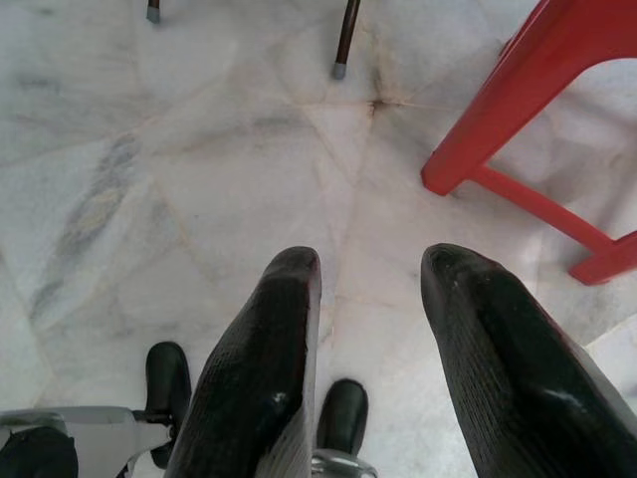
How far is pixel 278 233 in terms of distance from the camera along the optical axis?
2.357ft

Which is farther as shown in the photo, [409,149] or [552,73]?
[409,149]

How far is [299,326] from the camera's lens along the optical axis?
63mm

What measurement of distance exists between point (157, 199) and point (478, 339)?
29.90 inches

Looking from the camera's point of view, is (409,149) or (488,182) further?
(409,149)

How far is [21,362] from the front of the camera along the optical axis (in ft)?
2.332

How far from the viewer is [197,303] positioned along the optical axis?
0.701 metres

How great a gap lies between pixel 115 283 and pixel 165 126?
31.3 centimetres

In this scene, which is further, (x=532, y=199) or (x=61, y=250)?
(x=61, y=250)

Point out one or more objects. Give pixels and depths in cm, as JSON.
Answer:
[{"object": "red stool leg", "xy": [497, 109], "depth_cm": 46.6}]

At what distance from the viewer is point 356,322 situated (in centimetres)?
67.5

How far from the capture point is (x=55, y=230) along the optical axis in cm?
75.7

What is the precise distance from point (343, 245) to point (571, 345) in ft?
2.111

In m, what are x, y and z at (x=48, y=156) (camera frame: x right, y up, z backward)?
(-0.533, 0.152, -0.802)

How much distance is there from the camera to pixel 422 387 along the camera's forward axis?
0.646 m

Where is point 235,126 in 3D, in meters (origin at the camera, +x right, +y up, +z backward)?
(-0.154, 0.204, -0.773)

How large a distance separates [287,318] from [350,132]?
715mm

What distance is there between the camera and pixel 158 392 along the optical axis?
2.089 ft
